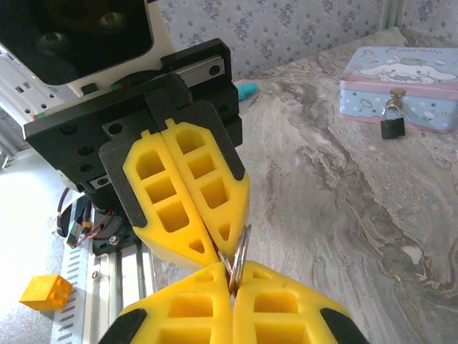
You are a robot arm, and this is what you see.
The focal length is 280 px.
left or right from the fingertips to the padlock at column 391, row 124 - Right.
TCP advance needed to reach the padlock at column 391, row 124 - 34.6 centimeters.
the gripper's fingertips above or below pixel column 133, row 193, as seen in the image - Below.
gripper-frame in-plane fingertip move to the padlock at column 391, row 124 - Right: 24.9 centimeters, down: 4.3 centimeters.
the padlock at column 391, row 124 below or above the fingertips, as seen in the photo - Above.
